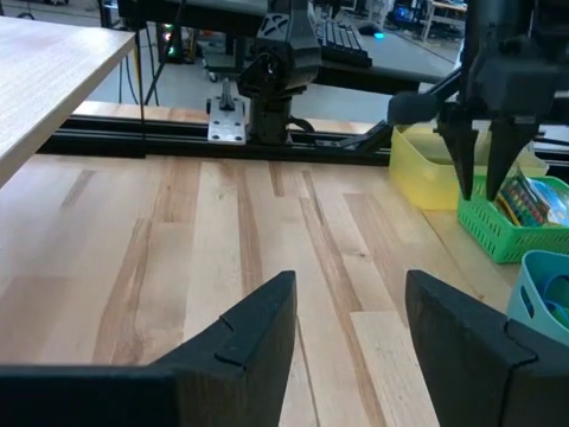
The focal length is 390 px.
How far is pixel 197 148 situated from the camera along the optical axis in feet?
1.70

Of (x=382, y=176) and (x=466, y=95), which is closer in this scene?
(x=466, y=95)

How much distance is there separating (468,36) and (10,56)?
379mm

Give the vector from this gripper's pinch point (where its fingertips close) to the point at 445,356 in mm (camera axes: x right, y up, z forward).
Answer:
(14, -11, -29)

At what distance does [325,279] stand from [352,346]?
7.5 cm

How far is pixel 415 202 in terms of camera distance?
1.565ft

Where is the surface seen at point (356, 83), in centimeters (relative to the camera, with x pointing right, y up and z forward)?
(16.3, 29.3, 85.6)

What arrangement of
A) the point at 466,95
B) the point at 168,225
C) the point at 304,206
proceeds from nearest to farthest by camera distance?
the point at 466,95 → the point at 168,225 → the point at 304,206

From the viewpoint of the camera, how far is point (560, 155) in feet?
2.11

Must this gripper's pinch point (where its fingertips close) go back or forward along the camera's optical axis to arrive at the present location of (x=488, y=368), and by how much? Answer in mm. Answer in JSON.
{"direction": "back", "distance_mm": 45}

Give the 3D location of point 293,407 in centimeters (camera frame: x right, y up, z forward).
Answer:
(0.6, -12.5, 24.6)

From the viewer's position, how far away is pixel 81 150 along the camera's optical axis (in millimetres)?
494

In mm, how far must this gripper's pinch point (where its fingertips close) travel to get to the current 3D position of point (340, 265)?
265

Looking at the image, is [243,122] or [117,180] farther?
[243,122]

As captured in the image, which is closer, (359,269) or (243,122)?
(359,269)

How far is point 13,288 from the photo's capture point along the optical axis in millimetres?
309

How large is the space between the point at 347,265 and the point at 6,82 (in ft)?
0.97

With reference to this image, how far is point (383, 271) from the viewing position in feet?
1.20

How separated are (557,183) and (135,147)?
534 millimetres

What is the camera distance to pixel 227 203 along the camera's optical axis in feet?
1.44

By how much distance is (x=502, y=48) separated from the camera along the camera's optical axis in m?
0.31

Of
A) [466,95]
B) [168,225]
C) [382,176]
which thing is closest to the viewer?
[466,95]

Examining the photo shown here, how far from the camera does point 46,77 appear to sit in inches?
11.12

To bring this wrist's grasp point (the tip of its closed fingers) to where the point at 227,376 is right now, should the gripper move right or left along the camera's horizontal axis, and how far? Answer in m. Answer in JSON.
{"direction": "left", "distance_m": 0.028}

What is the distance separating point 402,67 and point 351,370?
2.605 ft

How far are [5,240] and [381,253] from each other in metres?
0.34

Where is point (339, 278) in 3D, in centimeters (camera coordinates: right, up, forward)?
(5.2, -6.0, 35.3)
